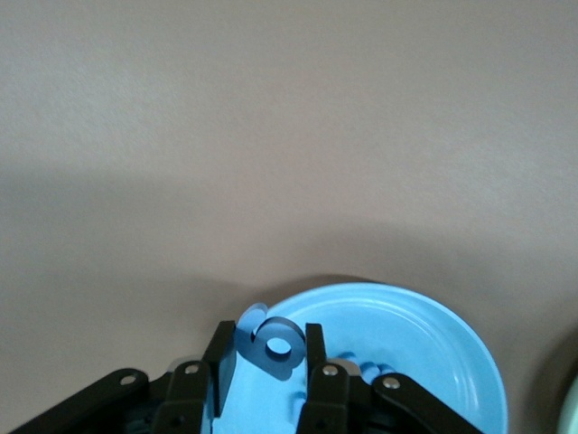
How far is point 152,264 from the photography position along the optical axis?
0.234 m

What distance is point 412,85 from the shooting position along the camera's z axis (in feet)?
0.738

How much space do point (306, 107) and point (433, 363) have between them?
194 mm

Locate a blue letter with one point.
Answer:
(274,344)

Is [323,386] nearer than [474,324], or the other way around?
[323,386]

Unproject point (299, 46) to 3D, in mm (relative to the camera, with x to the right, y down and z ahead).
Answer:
(5, -110, 220)

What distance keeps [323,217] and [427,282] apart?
85mm

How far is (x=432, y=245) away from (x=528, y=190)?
7.5 cm

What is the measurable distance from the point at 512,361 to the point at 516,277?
62 millimetres

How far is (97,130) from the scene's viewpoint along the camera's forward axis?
22.3cm

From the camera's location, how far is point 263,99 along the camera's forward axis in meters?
0.223

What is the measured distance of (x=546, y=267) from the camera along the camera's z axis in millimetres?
242

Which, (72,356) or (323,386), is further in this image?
(72,356)

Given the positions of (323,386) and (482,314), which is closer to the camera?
(323,386)

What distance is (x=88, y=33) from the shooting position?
0.216m

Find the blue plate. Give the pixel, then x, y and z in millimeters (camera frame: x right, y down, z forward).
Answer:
(433, 344), at (97, 85, 238)

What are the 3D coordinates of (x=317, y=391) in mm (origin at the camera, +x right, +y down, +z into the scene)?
(8, 51, 103)

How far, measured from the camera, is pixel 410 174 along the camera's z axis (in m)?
0.232

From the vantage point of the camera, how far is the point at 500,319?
0.804ft
